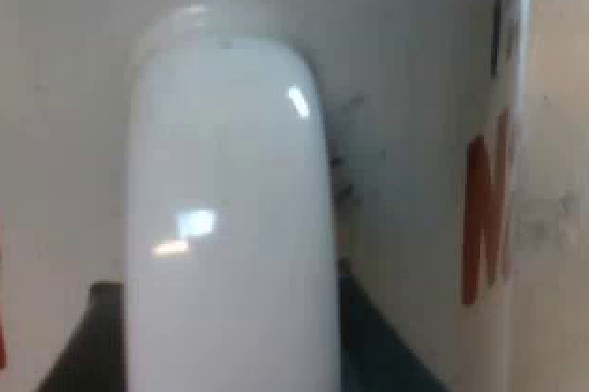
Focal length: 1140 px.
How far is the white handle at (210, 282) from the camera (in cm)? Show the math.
True size ≈ 1.7 cm
Endpoints: (126, 282), (334, 282)
Size in pixels = 334 - 126 = 208 px
Depth = focal length * true size / size in pixels = 1140 * 1.7 / 208 = 9.3 cm
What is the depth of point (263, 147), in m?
0.094
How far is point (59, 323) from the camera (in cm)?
13.7
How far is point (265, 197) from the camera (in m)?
0.091
